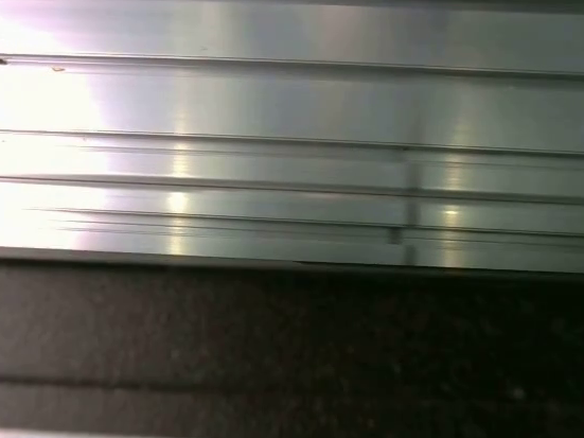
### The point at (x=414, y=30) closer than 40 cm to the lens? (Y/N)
Y

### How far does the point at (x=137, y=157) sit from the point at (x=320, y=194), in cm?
10

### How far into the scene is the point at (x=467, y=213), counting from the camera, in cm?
23

